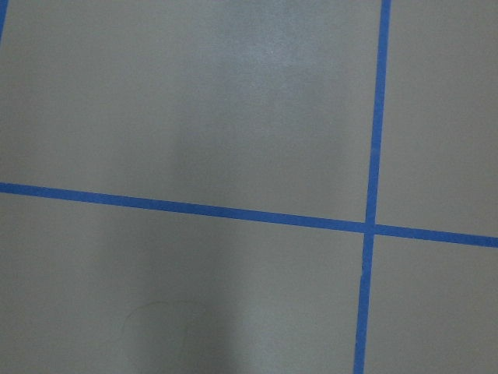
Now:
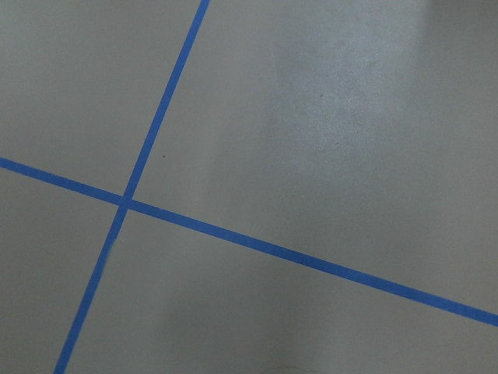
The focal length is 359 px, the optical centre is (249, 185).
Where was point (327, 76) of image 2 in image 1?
[197, 23]
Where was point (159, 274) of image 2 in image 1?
[50, 240]
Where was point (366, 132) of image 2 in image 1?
[239, 76]
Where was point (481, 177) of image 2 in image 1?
[349, 108]
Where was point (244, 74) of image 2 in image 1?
[112, 29]
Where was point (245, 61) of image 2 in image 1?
[112, 15]
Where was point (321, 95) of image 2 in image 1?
[192, 43]
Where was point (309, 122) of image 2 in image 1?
[182, 72]
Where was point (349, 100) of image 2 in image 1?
[220, 45]
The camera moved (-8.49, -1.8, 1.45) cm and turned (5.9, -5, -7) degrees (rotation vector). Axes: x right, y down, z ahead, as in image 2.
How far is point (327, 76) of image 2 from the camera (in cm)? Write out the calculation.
Same point in image 1: (197, 23)
Lens distortion: small
With the camera's turn undone = (197, 23) rotated by (-5.9, 5, 7) degrees = (247, 64)
Disparity in x = 247 − 327 = -80 px
Pixels from centre = 247 − 249 = -2 px
Depth = (focal length × move right − pixels from centre × move ahead) / disparity = (359 × (-8.49) − (-2) × 1.45) / (-80) = (-3047.91 − (-2.9)) / (-80) = -3045.01 / (-80) = 38.1 cm
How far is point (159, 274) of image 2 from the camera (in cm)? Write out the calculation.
Same point in image 1: (50, 240)
Lens distortion: small
With the camera's turn undone = (50, 240) rotated by (-5.9, 5, 7) degrees = (79, 253)
Disparity in x = 79 − 159 = -80 px
Pixels from centre = 79 − 249 = -170 px
Depth = (focal length × move right − pixels from centre × move ahead) / disparity = (359 × (-8.49) − (-170) × 1.45) / (-80) = (-3047.91 − (-246.5)) / (-80) = -2801.41 / (-80) = 35.0 cm
